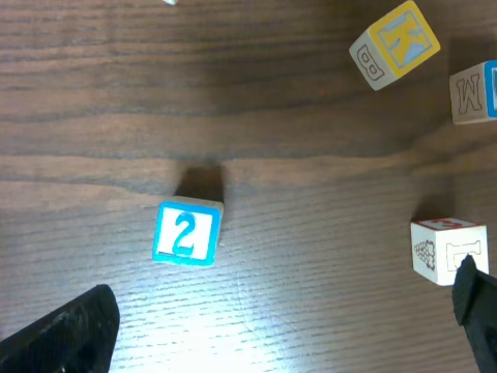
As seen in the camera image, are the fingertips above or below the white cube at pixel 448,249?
In the camera image, the fingertips are below the white cube at pixel 448,249.
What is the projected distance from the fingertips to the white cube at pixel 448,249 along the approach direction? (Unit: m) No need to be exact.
Looks like 0.08 meters.
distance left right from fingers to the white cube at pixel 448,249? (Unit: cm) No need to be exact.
It's 9 centimeters to the right.
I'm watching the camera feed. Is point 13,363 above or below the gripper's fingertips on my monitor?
Point 13,363 appears below the gripper's fingertips in the image.
